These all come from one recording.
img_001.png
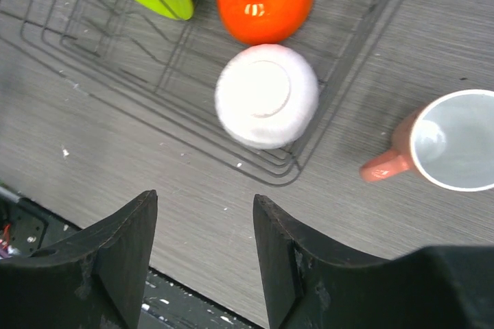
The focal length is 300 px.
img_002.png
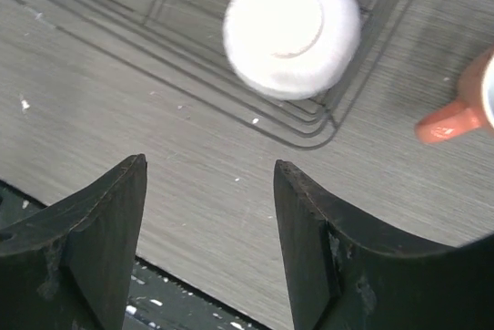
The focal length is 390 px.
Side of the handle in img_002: right.
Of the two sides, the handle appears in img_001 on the right.
